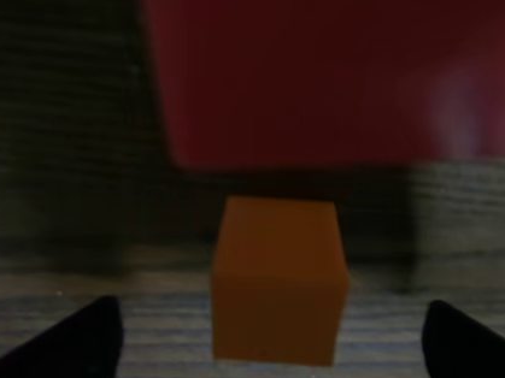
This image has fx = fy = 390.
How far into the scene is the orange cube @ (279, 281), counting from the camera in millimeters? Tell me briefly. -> Estimated at 71 mm.
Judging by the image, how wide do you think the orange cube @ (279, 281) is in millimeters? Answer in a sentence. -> That'd be about 25 mm.
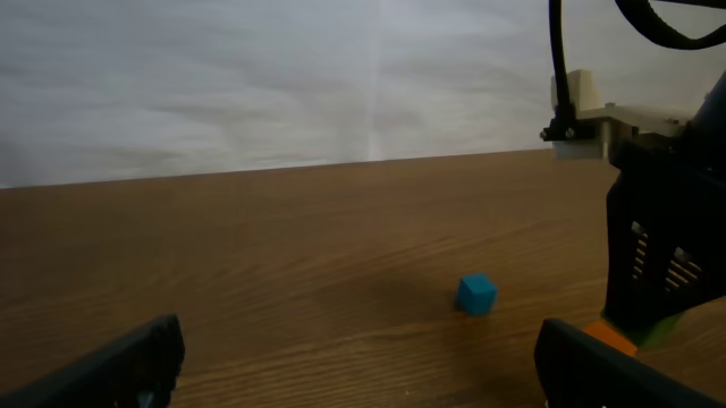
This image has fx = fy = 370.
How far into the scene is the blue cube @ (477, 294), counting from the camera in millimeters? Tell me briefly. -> Estimated at 350 mm.
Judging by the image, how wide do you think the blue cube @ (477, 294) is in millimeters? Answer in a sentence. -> That'd be about 35 mm.
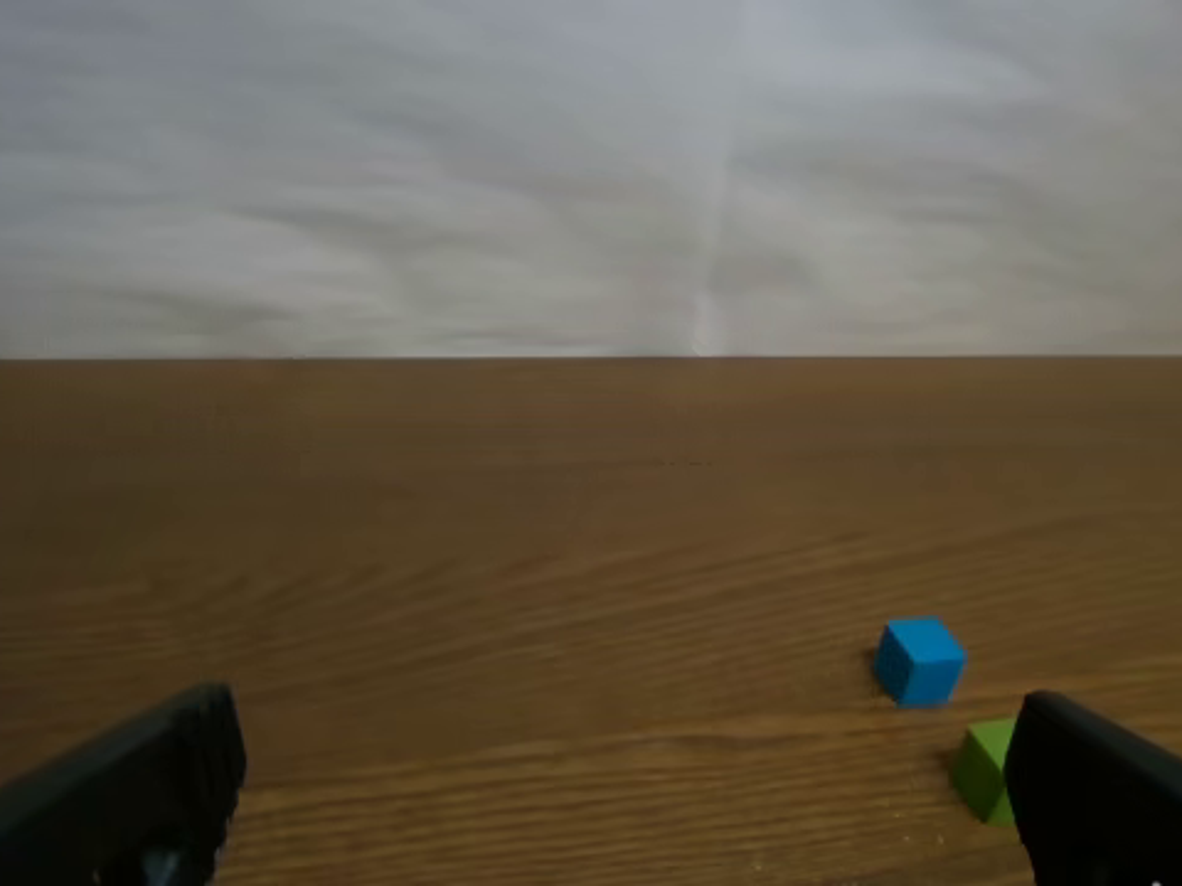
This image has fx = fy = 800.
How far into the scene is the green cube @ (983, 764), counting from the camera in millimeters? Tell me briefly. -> Estimated at 309 mm.
